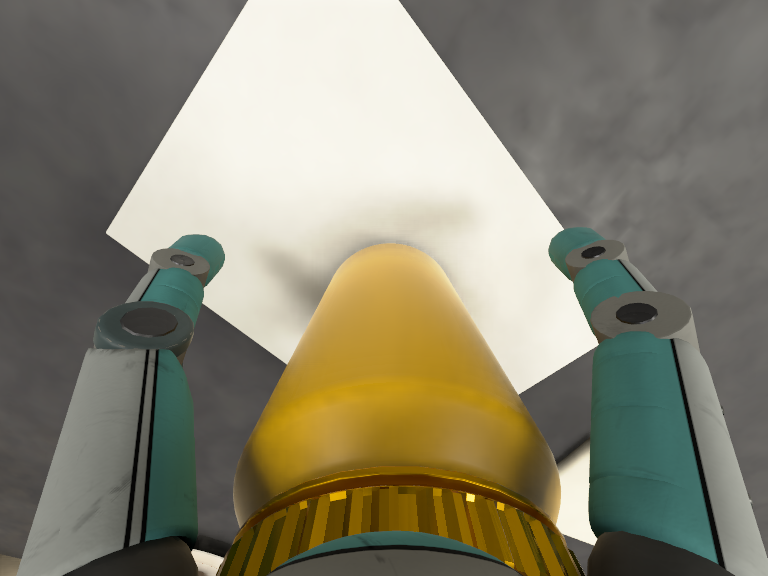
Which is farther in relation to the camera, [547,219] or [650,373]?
[547,219]

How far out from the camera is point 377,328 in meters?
0.088

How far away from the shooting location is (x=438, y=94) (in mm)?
167

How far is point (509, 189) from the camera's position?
18.8cm

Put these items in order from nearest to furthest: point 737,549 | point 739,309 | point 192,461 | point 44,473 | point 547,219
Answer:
1. point 737,549
2. point 192,461
3. point 547,219
4. point 739,309
5. point 44,473

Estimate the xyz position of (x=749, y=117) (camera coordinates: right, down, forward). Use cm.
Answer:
(22.7, -10.6, 17.3)

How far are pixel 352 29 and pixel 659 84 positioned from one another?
18.4 cm

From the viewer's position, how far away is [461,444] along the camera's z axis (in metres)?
0.060

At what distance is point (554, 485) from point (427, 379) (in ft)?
0.145

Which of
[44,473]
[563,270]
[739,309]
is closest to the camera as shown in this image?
[563,270]

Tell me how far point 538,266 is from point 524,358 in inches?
3.37

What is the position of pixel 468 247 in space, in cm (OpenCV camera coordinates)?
(6.2, -3.0, 20.4)

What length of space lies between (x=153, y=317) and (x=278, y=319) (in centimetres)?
15.1

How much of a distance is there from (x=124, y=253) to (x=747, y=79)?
427 mm

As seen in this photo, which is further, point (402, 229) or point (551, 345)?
point (551, 345)

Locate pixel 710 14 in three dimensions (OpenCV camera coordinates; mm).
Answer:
(180, -151, 153)

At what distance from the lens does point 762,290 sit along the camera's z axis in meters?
0.219

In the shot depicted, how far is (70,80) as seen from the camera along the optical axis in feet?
0.551

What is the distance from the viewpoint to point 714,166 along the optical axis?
184mm

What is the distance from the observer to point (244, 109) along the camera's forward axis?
17.1 cm

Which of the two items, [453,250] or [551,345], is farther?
[551,345]

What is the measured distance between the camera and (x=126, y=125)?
0.177 meters

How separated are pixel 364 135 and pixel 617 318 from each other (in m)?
0.163
